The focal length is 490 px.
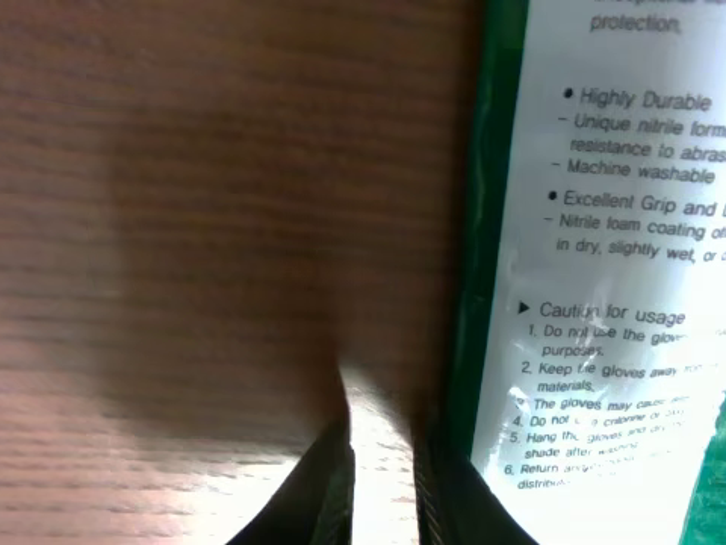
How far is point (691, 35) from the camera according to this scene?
0.069 metres

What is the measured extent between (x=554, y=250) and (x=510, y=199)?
0.011m

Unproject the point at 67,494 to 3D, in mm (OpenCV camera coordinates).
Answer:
(-55, 41, 92)

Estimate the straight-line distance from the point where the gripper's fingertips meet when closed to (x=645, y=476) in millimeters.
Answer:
56

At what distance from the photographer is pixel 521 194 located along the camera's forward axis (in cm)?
7.9

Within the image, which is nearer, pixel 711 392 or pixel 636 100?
pixel 636 100

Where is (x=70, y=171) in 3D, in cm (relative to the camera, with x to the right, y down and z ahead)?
(-4.4, -1.5, 7.5)

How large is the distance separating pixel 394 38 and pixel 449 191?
2.6 centimetres

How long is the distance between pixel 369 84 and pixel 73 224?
5.1 cm

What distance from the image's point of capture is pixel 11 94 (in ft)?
0.234

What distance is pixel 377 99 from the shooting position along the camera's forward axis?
0.253ft

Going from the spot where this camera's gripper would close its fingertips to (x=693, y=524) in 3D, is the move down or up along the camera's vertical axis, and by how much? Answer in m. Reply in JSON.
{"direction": "down", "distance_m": 0.023}

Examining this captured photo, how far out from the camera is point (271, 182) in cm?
7.9

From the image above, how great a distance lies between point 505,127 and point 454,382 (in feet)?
0.150

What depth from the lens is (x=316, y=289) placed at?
86 mm

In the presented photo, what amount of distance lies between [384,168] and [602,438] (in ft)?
0.216

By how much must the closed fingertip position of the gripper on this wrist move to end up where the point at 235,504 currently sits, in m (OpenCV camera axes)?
(-0.028, 0.012, 0.002)

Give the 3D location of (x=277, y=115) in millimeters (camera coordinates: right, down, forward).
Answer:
(-13, -24, 76)

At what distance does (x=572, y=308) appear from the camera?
0.083m

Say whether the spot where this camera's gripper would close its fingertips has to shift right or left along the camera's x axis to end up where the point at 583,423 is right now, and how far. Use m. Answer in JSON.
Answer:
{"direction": "right", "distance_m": 0.039}

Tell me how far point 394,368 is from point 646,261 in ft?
0.157

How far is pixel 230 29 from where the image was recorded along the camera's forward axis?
7.2 cm

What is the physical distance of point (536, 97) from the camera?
2.92 inches
